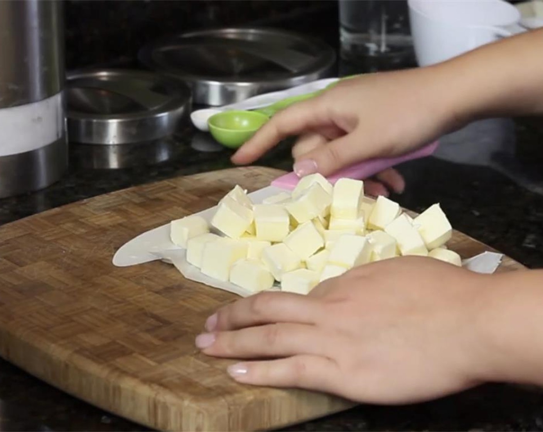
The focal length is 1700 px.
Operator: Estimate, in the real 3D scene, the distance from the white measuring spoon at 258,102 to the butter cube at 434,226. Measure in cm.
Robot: 28.0 centimeters
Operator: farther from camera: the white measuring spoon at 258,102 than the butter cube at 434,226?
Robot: yes
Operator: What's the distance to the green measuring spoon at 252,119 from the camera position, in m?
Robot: 1.156 meters
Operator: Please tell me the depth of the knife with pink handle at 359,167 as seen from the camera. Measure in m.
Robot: 1.038 meters
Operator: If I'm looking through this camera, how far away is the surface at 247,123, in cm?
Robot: 115.8 centimeters
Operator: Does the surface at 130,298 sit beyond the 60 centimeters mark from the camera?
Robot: yes
